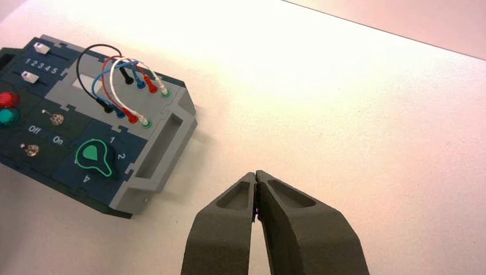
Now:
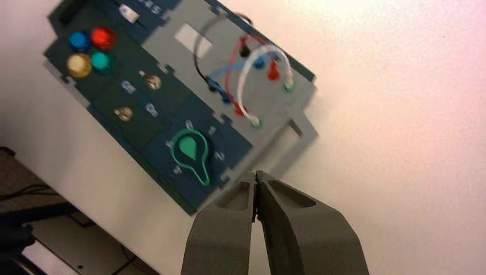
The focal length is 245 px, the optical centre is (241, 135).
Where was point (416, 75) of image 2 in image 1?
[347, 143]
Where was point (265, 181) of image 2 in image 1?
on the gripper
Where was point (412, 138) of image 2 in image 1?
[353, 197]
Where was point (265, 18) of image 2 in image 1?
[220, 102]
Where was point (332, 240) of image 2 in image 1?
on the gripper
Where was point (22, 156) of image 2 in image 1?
out of view
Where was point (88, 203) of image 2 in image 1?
out of view
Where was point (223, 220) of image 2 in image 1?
on the gripper
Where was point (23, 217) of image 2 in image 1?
out of view
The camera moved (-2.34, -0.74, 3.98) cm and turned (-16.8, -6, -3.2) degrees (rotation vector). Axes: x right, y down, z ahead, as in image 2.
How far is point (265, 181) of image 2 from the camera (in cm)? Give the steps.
Same point in image 1: it moves with the camera, so can't triangulate
Depth by eye ≈ 11.8 cm
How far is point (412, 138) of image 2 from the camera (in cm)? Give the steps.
Same point in image 1: (353, 197)
Lens distortion: small
With the camera's turn undone = (353, 197) rotated by (16.8, 6, 3.2) degrees = (379, 132)
Disparity in x = 379 − 412 = -33 px
Pixels from centre = 379 − 241 = 138 px
Depth = (focal length × move right − pixels from centre × move ahead) / disparity = (245 × (-2.34) − 138 × 3.98) / (-33) = (-573.3 − 549.24) / (-33) = -1122.54 / (-33) = 34.0 cm
